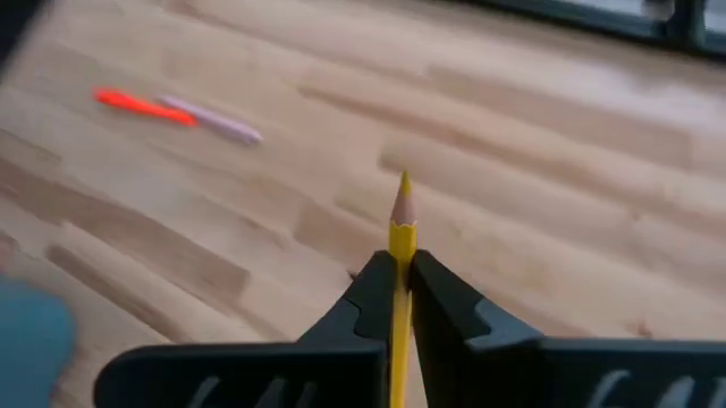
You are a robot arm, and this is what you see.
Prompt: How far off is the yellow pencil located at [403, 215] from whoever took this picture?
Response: 3.9 inches

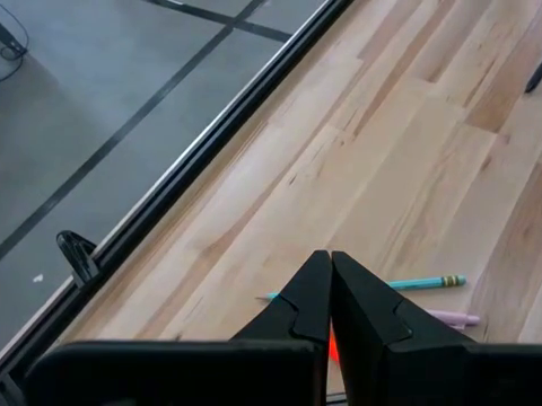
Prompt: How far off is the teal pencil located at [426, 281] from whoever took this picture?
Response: 12.4 inches

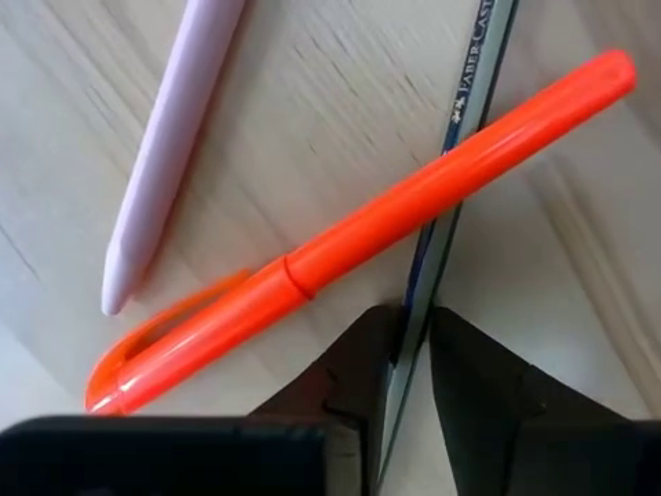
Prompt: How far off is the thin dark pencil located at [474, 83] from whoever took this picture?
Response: 3.5 inches

